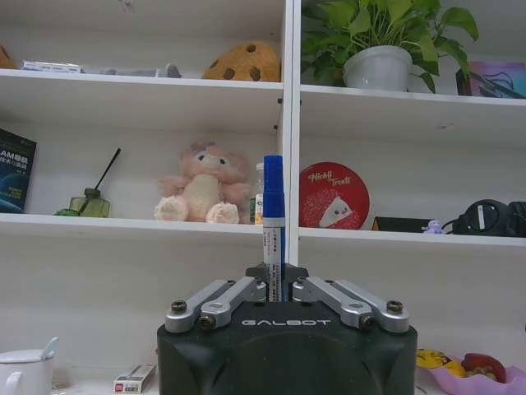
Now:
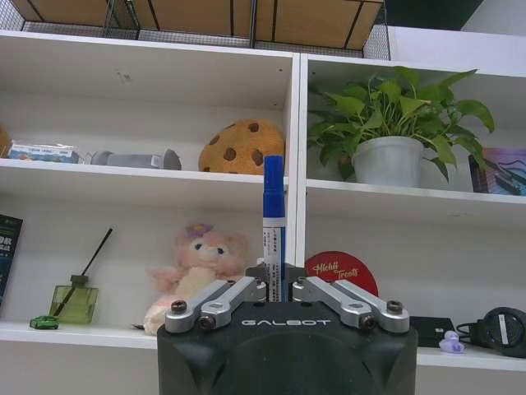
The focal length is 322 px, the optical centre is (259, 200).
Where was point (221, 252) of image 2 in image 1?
[223, 162]
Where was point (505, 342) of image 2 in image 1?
[482, 227]
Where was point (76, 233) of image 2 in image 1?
[87, 154]
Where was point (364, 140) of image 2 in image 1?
[355, 53]
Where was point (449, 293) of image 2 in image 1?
[435, 203]
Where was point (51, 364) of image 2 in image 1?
[71, 267]
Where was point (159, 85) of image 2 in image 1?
[159, 13]
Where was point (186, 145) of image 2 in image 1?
[187, 73]
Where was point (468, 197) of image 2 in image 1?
[453, 99]
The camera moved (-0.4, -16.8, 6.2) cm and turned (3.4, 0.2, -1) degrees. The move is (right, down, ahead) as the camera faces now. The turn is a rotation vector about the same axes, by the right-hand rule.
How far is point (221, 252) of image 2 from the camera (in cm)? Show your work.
Match in image 1: (223, 162)
Lens distortion: small
Without the rotation = (223, 162) rotated by (-3.4, -0.2, 1) degrees = (223, 181)
Parallax in y = 181 - 252 = -71 px
Pixels from centre = 181 - 200 = -19 px
Depth = (focal length × move down - pixels from centre × move ahead) / parallax = (322 × (-16.8) - (-19) × 6.2) / (-71) = (-5409.6 - (-117.8)) / (-71) = -5291.8 / (-71) = 74.5 cm
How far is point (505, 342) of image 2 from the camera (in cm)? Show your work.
Match in image 1: (482, 227)
Lens distortion: small
Without the rotation = (482, 227) rotated by (-3.4, -0.2, 1) degrees = (481, 250)
Parallax in y = 250 - 342 = -92 px
Pixels from centre = 250 - 200 = 50 px
Depth = (focal length × move down - pixels from centre × move ahead) / parallax = (322 × (-16.8) - 50 × 6.2) / (-92) = (-5409.6 - 310) / (-92) = -5719.6 / (-92) = 62.2 cm
